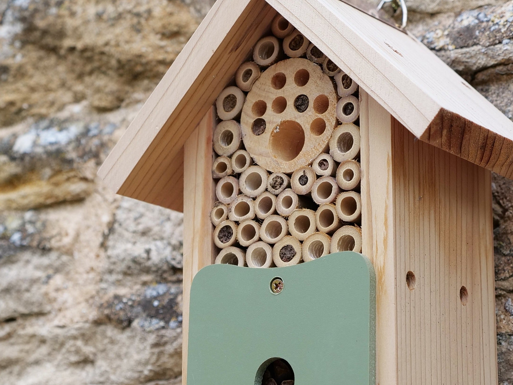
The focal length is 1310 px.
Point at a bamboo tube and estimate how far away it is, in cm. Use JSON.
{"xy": [345, 142], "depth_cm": 59.1}
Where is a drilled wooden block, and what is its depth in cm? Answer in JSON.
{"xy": [288, 115], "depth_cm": 60.6}
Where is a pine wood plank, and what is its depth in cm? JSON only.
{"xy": [379, 259], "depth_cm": 55.9}
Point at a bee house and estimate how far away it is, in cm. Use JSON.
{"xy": [327, 234], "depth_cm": 58.1}
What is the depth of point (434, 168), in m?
0.598
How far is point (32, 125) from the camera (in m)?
0.831
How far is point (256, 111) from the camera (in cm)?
61.8
